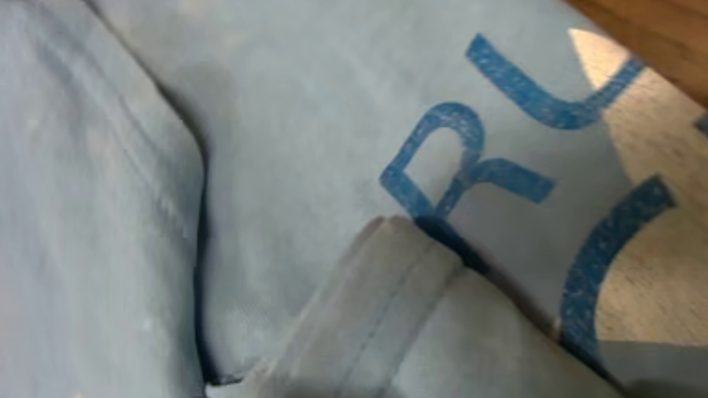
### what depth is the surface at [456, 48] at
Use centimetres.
12.3 centimetres.

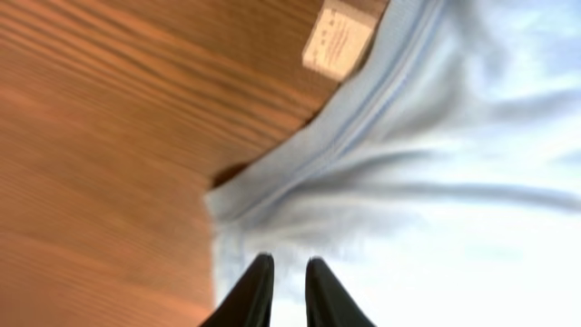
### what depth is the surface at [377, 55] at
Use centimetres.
13.4 centimetres.

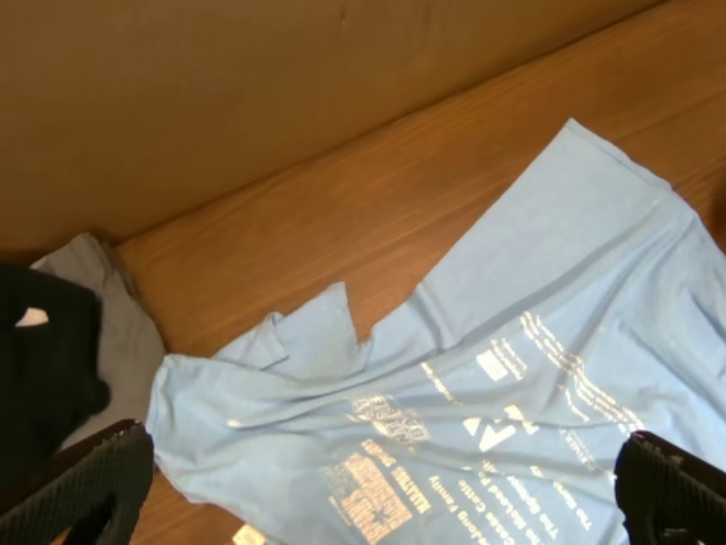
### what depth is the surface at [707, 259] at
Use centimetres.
55.8 centimetres.

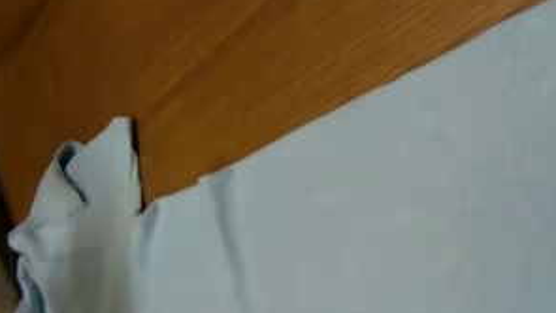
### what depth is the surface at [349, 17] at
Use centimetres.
39.1 centimetres.

